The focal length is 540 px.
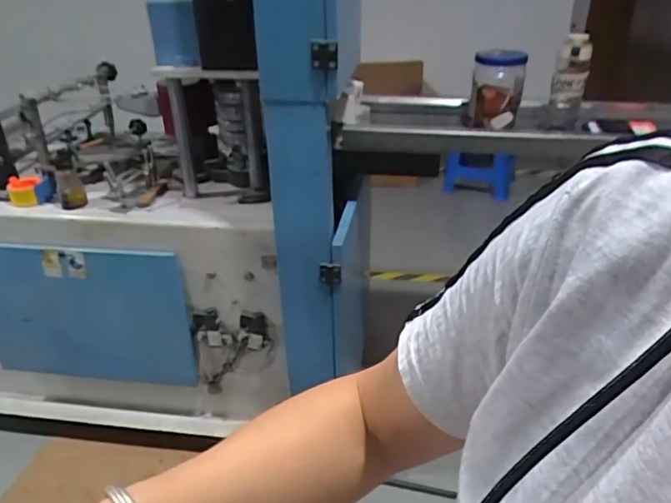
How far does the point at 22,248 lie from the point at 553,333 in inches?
55.44

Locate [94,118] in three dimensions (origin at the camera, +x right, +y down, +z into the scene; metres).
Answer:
(-0.660, -0.364, 1.493)

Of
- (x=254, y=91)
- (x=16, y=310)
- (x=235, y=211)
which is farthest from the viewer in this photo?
(x=16, y=310)

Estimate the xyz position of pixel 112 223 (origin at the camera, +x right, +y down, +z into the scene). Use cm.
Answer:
(-54.0, -6.8, 132.2)

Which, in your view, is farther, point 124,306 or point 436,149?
point 124,306

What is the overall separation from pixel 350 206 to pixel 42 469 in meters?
1.086

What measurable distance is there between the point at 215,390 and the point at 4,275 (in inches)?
24.43

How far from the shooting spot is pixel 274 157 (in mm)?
1047

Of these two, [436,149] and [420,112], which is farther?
[420,112]

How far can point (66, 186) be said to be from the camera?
51.08 inches

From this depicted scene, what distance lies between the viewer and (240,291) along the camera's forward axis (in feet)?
4.440

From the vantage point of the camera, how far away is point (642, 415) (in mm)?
193

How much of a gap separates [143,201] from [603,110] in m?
1.199

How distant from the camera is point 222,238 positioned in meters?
1.305

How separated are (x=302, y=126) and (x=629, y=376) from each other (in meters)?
0.894

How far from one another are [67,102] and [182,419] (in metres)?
0.906

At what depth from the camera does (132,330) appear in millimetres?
1420

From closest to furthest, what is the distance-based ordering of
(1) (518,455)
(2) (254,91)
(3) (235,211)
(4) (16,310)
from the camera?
(1) (518,455), (2) (254,91), (3) (235,211), (4) (16,310)

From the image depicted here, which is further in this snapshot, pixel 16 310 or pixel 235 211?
pixel 16 310

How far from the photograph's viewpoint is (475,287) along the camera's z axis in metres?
0.281

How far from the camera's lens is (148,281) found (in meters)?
1.364

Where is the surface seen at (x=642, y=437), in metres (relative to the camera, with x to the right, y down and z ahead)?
(0.105, 0.064, 0.187)

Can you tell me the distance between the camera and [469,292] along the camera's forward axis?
285 mm
